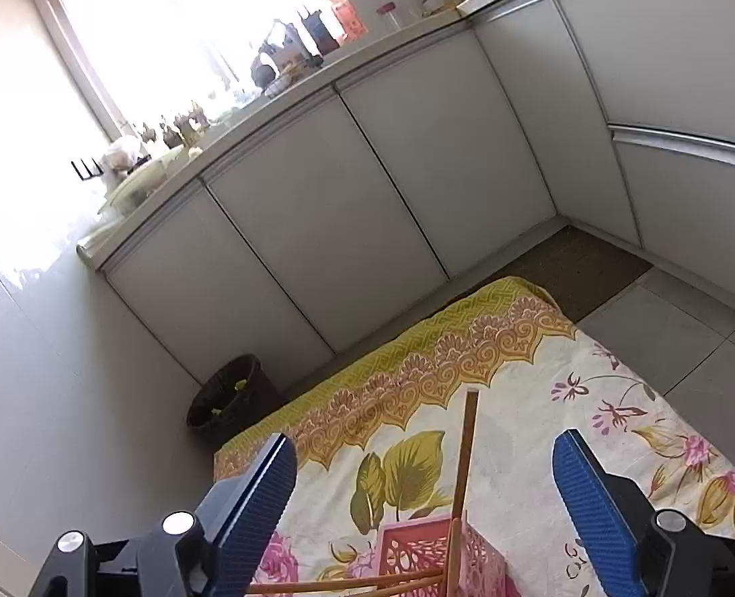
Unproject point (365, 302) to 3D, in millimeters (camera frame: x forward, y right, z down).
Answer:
(1189, -6, 12)

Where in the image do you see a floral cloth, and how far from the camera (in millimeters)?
(629, 413), 341 millimeters

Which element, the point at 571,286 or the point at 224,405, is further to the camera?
the point at 224,405

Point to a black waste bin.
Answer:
[228,390]

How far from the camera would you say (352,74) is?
93.7 centimetres

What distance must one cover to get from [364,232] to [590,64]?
2.298 ft

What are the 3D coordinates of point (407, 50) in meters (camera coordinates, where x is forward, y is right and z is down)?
(0.928, 0.079, -0.639)

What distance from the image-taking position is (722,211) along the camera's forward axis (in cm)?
50.3

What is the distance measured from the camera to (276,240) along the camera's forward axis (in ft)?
3.520

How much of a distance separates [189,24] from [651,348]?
194.6cm

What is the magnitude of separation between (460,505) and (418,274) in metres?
0.966

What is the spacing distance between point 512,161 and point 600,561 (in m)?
1.176

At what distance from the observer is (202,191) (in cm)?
98.8

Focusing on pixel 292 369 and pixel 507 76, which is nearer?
pixel 507 76

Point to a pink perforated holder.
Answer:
(442, 576)

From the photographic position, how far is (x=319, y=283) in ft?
3.745

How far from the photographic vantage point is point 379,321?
4.009ft

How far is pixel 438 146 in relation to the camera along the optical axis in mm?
1045

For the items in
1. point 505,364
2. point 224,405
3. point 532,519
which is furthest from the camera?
point 224,405

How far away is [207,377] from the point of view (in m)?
1.185
